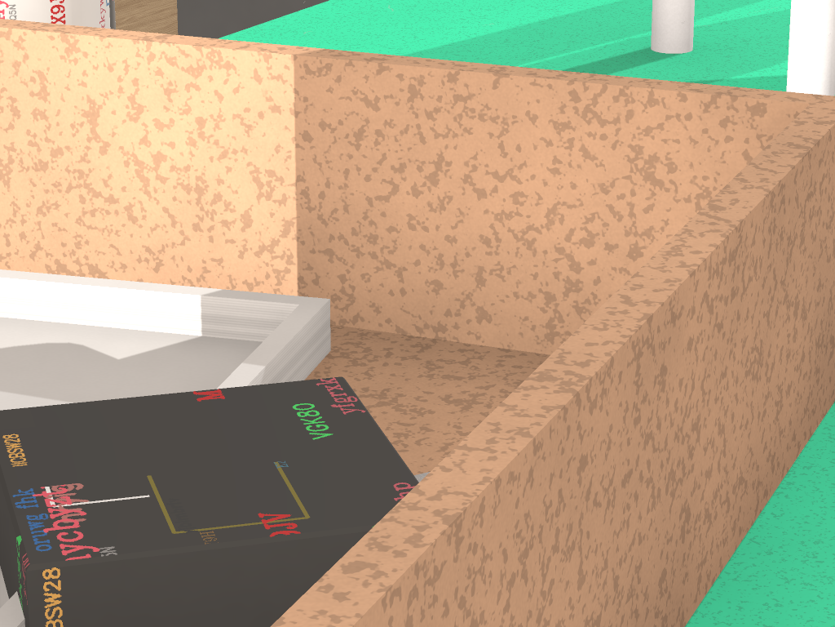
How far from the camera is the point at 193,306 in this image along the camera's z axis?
60.4 centimetres

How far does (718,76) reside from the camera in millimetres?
906

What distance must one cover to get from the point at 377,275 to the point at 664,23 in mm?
360

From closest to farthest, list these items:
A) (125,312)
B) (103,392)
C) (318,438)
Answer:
(318,438) < (103,392) < (125,312)

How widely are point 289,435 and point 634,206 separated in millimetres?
141

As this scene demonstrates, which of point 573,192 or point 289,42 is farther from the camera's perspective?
point 289,42

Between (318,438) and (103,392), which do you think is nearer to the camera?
(318,438)

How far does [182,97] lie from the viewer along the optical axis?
0.620 meters

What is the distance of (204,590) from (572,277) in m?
0.192

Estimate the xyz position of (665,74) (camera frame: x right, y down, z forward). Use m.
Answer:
(0.096, -0.092, 0.909)

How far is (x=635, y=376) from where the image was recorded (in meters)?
0.407

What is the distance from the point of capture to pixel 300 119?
0.608 metres

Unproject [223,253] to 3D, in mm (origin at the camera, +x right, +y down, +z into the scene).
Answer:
(-52, -16, 629)

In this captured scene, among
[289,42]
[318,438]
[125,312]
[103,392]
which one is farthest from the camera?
[289,42]

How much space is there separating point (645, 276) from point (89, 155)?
0.804 feet

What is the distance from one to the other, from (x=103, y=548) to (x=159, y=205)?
0.724ft

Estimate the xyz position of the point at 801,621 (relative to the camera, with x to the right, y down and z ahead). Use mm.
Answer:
(76, 61, 467)

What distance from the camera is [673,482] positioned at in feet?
1.447

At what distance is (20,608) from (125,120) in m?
0.223

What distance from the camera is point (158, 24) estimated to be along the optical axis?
4382mm

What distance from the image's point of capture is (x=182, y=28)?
208.7cm

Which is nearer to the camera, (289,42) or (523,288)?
(523,288)

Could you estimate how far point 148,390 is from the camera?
0.569 m
